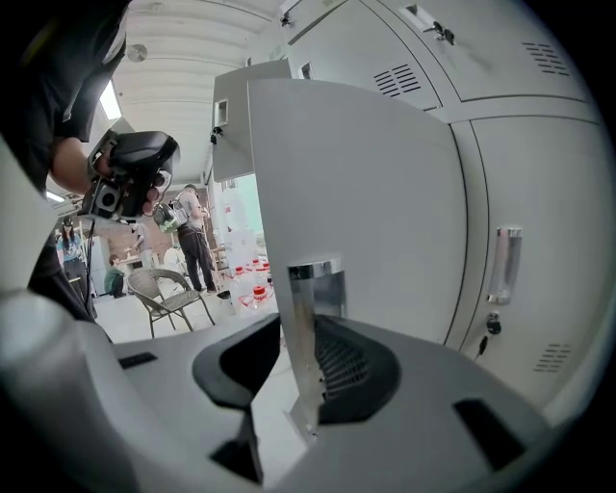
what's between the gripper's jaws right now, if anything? The edge of an open light grey locker door, by its handle, is between the jaws.
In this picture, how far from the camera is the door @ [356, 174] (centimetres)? 10.6 cm.
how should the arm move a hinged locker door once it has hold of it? Swing it slowly along the arc of its hinge rather than pulling it in a straight line.
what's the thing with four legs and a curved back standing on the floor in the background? a chair
